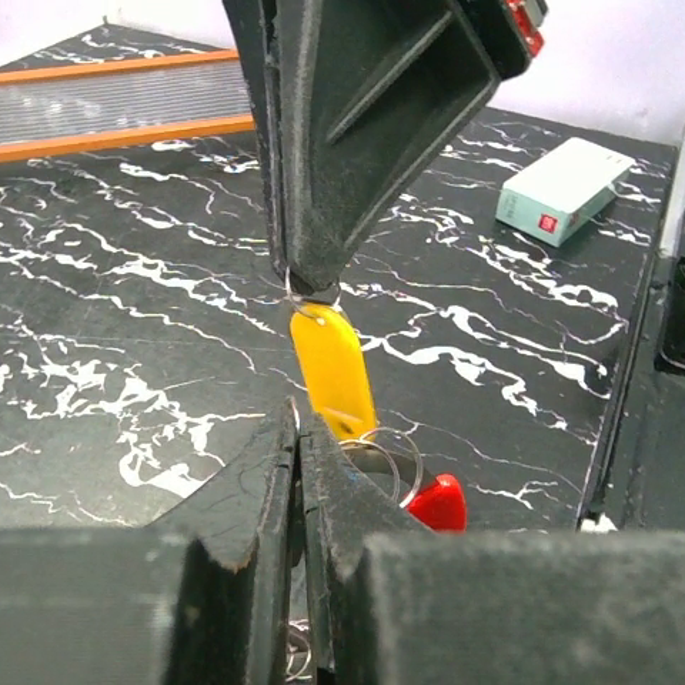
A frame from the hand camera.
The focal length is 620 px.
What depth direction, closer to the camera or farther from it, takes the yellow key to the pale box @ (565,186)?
Farther
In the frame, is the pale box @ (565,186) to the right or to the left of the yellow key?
Right
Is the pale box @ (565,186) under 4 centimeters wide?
No
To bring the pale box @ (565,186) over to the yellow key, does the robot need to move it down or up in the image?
Down
